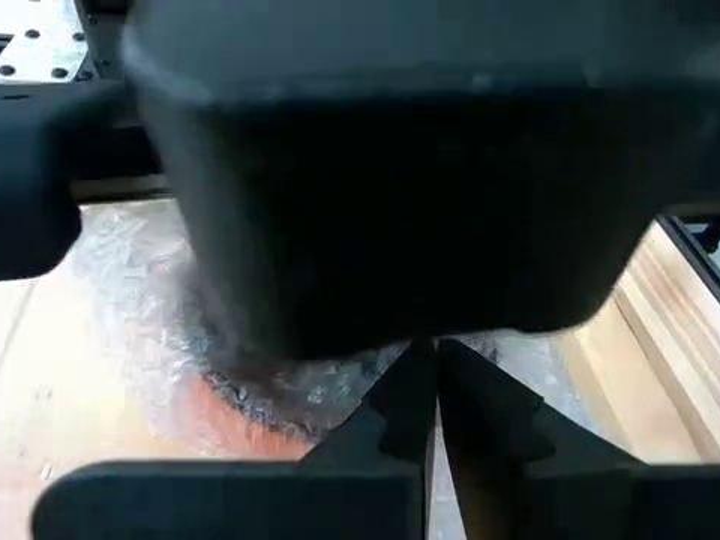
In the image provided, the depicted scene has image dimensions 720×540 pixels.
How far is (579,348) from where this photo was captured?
0.829 feet

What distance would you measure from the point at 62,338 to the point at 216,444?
0.09 m

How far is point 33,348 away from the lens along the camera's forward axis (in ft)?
0.75

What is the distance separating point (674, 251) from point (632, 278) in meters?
0.05

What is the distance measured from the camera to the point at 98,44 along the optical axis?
315 millimetres

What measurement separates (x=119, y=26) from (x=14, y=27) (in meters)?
0.17

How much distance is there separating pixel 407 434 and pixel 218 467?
33 mm

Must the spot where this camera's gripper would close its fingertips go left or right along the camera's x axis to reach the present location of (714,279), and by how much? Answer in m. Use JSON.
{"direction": "right", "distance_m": 0.211}

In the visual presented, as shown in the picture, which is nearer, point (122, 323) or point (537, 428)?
point (537, 428)

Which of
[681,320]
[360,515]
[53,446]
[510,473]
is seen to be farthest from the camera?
[681,320]

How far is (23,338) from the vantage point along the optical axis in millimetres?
232

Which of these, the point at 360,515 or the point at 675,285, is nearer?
the point at 360,515

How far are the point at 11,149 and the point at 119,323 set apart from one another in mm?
169

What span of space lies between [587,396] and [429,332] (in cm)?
21.4

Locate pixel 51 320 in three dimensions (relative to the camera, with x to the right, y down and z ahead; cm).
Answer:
(-14.6, 2.4, 24.0)

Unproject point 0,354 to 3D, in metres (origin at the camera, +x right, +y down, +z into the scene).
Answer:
(-0.160, 0.038, 0.226)

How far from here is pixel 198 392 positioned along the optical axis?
21.7 centimetres

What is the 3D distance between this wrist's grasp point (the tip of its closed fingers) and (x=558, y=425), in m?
0.04

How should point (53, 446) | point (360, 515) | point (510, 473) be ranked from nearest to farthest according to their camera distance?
point (360, 515)
point (510, 473)
point (53, 446)

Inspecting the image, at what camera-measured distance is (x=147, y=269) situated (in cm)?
26.2

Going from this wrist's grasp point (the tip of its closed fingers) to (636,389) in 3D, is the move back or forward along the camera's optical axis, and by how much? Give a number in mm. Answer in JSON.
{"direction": "forward", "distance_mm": 129}

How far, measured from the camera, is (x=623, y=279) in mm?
290

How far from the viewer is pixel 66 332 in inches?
9.28

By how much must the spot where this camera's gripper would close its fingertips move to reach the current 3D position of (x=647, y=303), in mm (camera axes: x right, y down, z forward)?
(154, 0, 169)

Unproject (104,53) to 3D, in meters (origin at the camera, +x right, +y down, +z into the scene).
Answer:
(-0.161, -0.137, 0.318)

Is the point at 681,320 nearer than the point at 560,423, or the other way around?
the point at 560,423

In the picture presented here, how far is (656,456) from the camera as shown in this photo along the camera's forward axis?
0.21 metres
